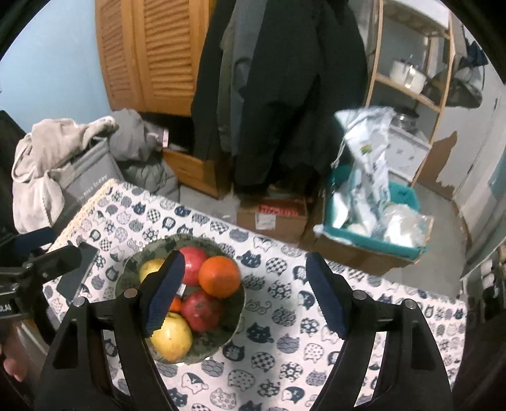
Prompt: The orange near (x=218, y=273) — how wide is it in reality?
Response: Close to 6.3 cm.

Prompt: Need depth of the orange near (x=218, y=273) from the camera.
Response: It's about 27.2 cm away.

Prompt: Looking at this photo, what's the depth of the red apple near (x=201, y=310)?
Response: I'd estimate 25.8 cm.

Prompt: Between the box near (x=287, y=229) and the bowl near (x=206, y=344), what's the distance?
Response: Best guess: 54.7 cm.

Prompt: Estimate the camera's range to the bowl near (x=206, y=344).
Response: I'd estimate 26.3 cm.

